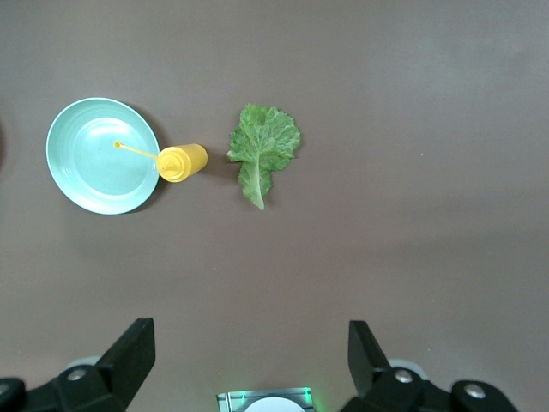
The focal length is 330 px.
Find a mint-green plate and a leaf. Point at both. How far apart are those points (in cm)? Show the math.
Mint-green plate: pixel (105, 179), depth ≈ 59.4 cm
Leaf: pixel (266, 139), depth ≈ 56.3 cm
Gap in the image plane ≈ 29.7 cm
Depth gap = 59.4 - 56.3 = 3.1 cm
Total distance = √(gap in the image plane² + depth gap²) = √(29.7² + 3.1²) = 29.9 cm
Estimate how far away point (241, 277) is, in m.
0.637
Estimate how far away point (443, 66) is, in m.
0.546
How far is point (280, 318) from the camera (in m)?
0.654
